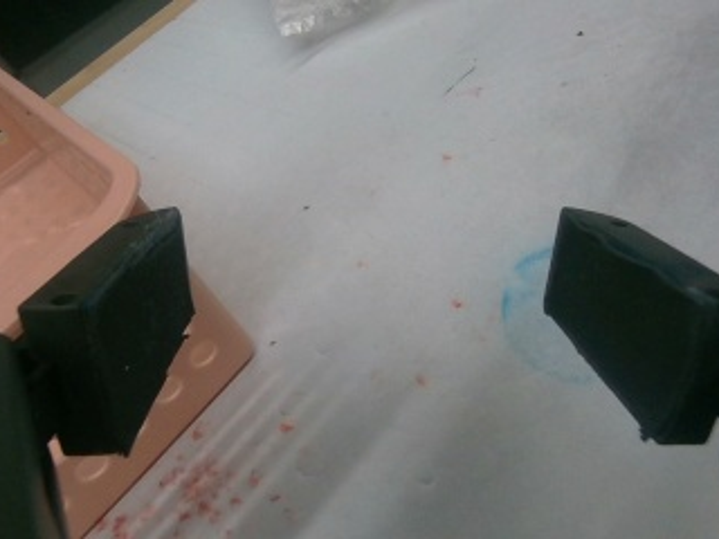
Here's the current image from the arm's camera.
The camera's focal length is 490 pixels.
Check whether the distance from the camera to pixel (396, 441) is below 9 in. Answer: yes
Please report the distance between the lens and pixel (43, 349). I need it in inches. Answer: 2.7 in
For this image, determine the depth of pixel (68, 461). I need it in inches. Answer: 4.9 in
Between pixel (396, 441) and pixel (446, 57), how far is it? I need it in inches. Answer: 7.6 in
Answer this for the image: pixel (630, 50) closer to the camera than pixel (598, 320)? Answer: no
